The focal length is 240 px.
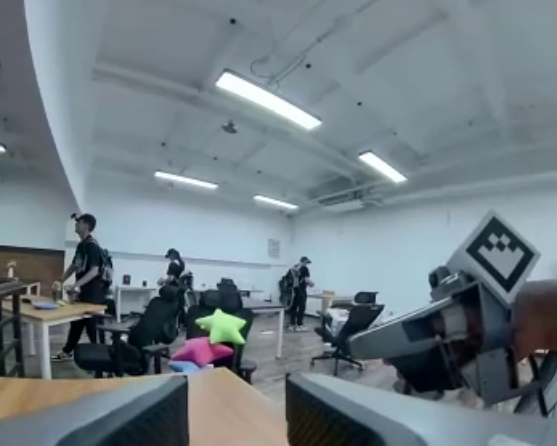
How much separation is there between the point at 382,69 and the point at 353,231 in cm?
381.9

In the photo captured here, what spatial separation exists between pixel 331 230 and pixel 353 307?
3.896 m

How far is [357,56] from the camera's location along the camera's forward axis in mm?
2729

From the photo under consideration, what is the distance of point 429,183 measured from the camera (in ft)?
14.938

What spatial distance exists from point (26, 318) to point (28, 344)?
63.13 inches

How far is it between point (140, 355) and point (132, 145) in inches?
153.87

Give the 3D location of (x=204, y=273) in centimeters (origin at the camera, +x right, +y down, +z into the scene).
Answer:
(-184.0, 124.8, 574.6)

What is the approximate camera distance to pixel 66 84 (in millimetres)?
1431

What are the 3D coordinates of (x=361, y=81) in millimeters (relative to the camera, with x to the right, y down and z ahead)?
(1143, -1915, 3082)

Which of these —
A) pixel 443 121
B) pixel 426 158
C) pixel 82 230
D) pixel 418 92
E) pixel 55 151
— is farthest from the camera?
pixel 426 158

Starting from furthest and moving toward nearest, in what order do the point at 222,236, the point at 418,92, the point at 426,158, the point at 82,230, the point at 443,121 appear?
1. the point at 222,236
2. the point at 426,158
3. the point at 443,121
4. the point at 418,92
5. the point at 82,230

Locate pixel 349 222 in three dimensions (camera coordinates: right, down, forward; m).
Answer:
(1.786, -0.043, 6.141)

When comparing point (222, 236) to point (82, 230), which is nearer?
point (82, 230)

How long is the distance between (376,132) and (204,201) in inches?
164.93

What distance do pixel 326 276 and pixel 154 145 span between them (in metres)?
4.994

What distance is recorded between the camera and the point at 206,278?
574.2 centimetres

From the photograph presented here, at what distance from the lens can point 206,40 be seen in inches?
94.36

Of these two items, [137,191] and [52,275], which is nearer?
[52,275]

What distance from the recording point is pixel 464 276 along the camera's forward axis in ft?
0.616

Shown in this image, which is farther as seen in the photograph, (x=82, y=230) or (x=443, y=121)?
(x=443, y=121)

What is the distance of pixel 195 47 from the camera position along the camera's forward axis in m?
2.457

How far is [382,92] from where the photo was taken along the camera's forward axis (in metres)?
3.256

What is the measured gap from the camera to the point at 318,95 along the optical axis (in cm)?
338.9
